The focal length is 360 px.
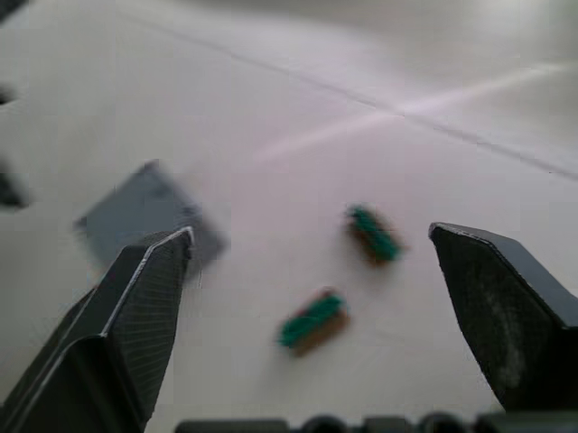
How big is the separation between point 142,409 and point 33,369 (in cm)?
2.0

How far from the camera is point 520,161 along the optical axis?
24.2cm

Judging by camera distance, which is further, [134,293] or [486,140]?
[486,140]

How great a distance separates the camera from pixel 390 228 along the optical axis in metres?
0.243

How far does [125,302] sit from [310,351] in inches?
7.10

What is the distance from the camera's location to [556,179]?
23.1 centimetres

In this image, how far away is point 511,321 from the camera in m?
0.067

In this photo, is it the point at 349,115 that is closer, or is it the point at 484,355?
the point at 484,355

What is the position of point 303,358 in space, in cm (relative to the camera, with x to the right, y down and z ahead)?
(0.9, 9.1, 22.2)

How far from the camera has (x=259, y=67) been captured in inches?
14.85

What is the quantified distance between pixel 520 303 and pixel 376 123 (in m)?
0.250

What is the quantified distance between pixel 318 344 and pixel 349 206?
0.332 ft

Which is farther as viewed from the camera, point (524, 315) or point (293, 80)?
point (293, 80)

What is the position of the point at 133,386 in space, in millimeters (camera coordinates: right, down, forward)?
(-29, 32, 64)

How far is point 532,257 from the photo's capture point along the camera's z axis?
0.070 m

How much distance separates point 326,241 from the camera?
256 millimetres

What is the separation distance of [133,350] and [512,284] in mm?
73

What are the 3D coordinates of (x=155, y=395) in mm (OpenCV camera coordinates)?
(-28, 38, 73)

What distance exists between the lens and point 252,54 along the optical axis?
1.284ft

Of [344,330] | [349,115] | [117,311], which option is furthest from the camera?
[349,115]

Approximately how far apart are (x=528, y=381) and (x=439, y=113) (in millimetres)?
256

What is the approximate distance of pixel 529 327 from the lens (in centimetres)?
6.3

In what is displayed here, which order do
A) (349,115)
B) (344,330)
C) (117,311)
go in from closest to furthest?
(117,311), (344,330), (349,115)
